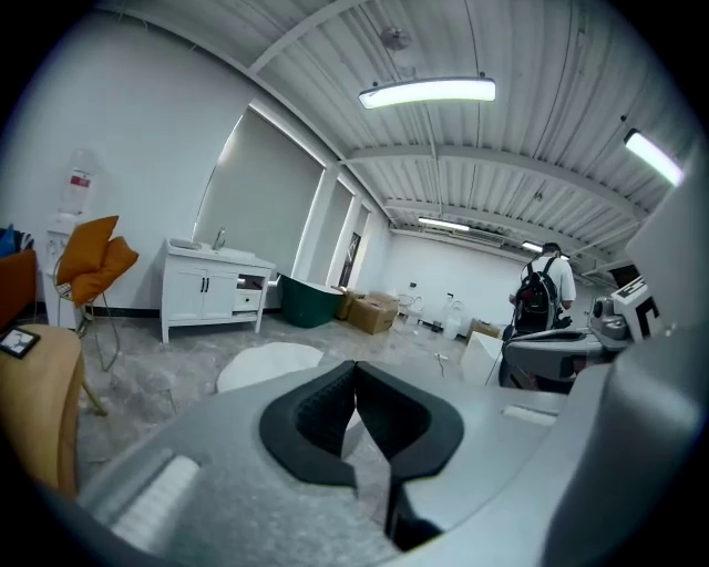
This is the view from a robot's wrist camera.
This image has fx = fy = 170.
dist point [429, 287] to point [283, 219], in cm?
around 385.0 cm

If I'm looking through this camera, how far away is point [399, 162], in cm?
around 217.9 cm

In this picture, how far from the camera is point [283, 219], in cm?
around 205.5 cm

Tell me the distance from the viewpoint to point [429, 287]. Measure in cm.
around 429.5 cm

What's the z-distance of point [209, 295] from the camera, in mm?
around 1120 mm

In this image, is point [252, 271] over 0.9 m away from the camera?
yep

